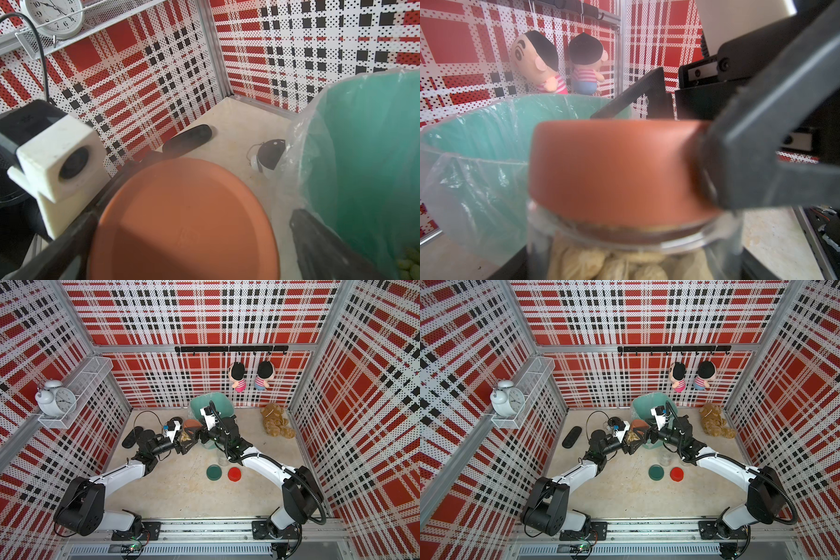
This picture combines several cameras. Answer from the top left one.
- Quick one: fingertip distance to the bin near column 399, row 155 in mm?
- 270 mm
